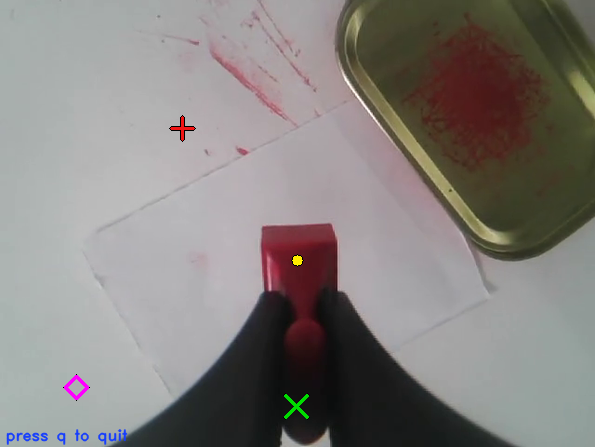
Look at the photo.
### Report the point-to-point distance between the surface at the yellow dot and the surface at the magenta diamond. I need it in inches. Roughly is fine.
6 inches

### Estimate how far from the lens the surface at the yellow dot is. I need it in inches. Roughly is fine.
4 inches

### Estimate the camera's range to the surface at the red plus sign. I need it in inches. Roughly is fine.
8 inches

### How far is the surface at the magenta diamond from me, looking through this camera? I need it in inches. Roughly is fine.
8 inches

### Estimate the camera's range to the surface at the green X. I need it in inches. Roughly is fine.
4 inches

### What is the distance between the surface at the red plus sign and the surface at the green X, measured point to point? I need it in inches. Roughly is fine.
5 inches

